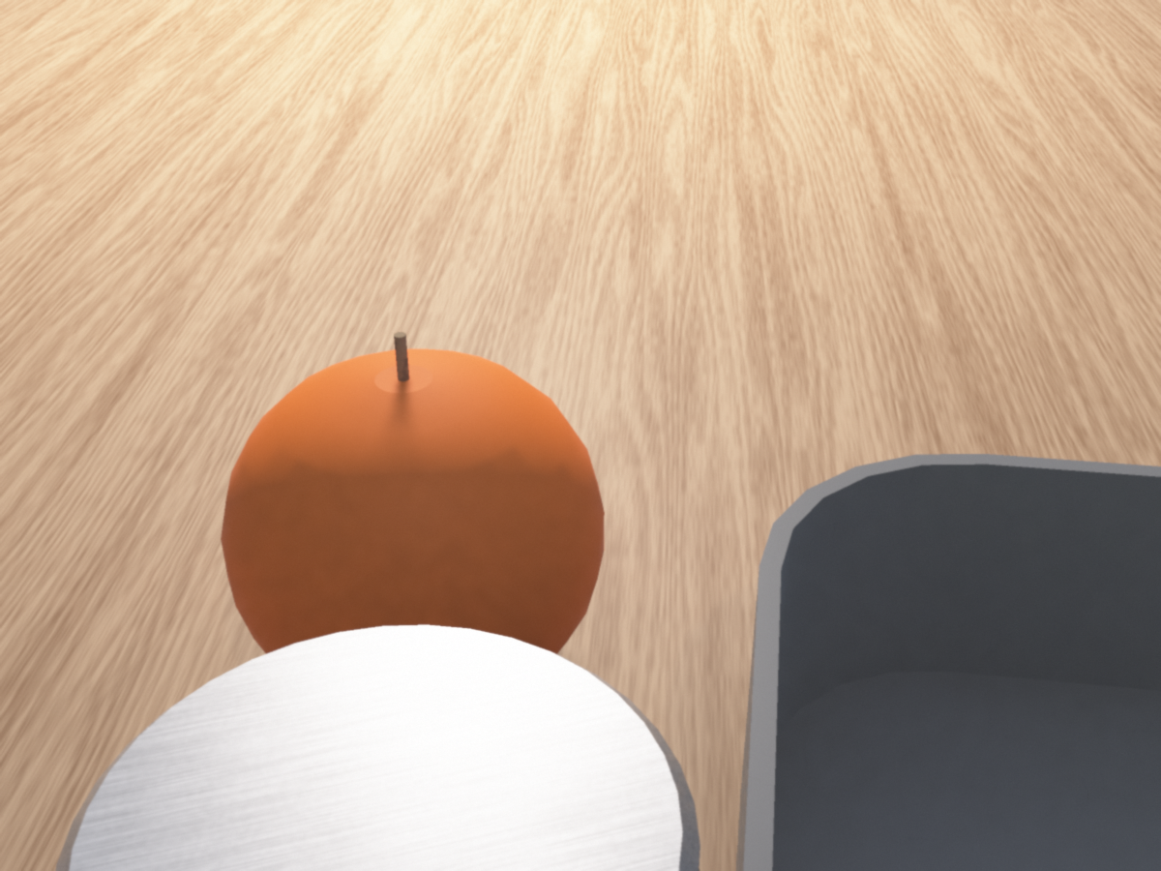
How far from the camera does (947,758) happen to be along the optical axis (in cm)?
28.4

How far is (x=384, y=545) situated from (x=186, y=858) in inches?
4.61

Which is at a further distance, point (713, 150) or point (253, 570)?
point (713, 150)

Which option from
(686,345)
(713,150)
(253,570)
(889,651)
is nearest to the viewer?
(253,570)

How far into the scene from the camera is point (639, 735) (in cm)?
15.4

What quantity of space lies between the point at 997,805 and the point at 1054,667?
4.3 cm

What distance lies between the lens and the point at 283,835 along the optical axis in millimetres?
142

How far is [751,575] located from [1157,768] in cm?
10.5

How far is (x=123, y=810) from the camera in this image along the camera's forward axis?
5.70 inches

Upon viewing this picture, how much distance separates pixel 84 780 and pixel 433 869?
0.571 feet

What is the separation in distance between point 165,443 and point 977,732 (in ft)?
0.800

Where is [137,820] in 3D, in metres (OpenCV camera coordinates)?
(-0.048, 0.041, 0.144)

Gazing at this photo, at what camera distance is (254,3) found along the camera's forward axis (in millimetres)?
842

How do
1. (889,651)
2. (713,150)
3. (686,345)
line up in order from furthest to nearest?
(713,150), (686,345), (889,651)

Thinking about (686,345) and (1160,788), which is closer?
(1160,788)

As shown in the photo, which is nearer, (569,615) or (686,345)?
(569,615)

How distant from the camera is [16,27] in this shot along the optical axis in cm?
79.5

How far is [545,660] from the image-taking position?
16.5 cm

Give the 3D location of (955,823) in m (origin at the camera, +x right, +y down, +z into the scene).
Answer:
(0.075, 0.078, 0.269)

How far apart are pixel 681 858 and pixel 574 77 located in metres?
0.612

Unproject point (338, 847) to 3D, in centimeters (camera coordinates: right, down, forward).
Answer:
(-2.5, 4.3, 14.0)

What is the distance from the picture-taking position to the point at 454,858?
0.139m

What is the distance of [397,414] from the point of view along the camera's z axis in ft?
0.870
